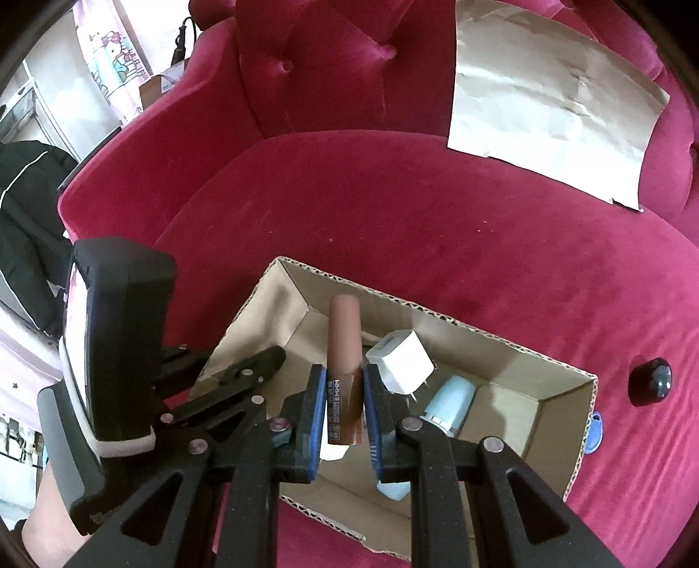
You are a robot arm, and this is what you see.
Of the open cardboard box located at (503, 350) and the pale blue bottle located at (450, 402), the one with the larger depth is the pale blue bottle.
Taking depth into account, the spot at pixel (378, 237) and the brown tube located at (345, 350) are 152 mm apart.
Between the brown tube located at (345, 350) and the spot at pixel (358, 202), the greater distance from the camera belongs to the spot at pixel (358, 202).
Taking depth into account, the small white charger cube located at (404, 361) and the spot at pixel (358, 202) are 188 mm apart.
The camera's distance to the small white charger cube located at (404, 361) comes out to 152 mm.
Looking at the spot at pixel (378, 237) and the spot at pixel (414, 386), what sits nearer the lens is the spot at pixel (414, 386).
